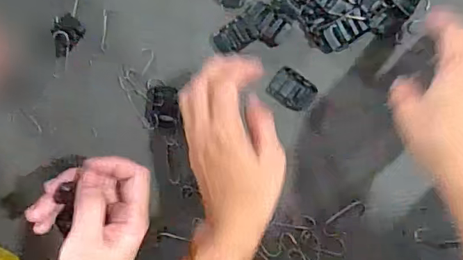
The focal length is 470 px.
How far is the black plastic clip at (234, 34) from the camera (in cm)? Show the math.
Opposite edges: (215, 50), (251, 25)
Real span ~ 3.9 cm
Apparent span = sqrt((251 - 215)**2 + (50 - 25)**2) = 44 px
Distance = focal length * real span / apparent span = 470 * 3.9 / 44 = 41.7 cm
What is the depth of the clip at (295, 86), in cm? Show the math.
Opposite edges: (273, 76), (310, 104)
Real span ~ 4.1 cm
Apparent span = sqrt((310 - 273)**2 + (104 - 76)**2) = 46 px
Distance = focal length * real span / apparent span = 470 * 4.1 / 46 = 41.9 cm
